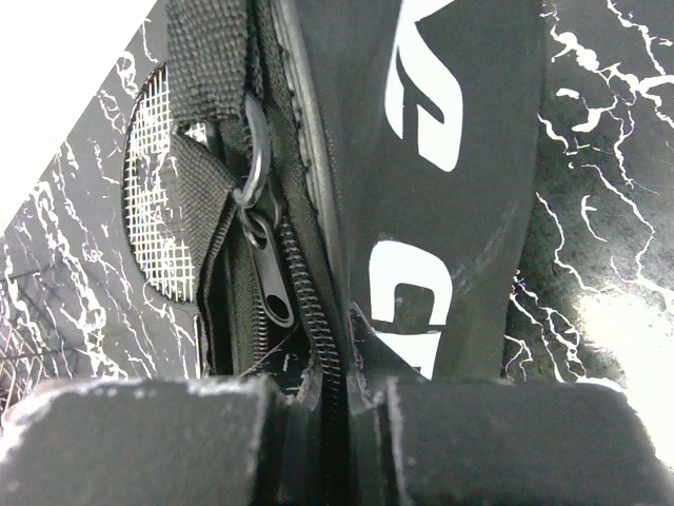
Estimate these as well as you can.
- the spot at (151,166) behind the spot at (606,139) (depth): 0.179 m
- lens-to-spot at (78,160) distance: 0.468 m
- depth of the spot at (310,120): 0.092 m
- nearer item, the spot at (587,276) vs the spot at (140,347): the spot at (587,276)
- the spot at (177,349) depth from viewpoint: 0.400 m
